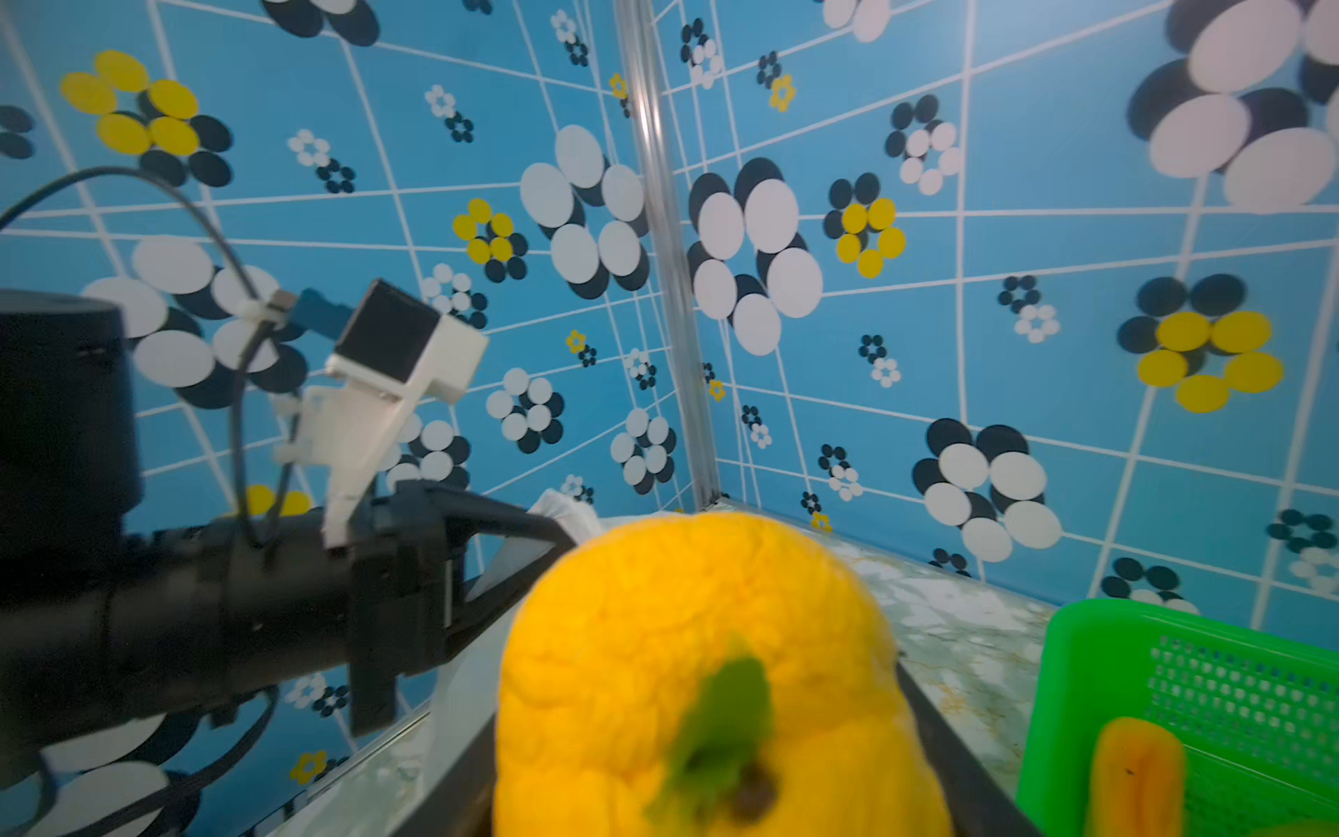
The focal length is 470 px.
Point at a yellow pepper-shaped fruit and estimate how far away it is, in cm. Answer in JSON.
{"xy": [699, 658], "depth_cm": 6.2}
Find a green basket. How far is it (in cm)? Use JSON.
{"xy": [1238, 690], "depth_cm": 35.0}
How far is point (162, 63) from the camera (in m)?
0.39
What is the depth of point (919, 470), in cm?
62.2
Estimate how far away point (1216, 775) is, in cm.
34.8
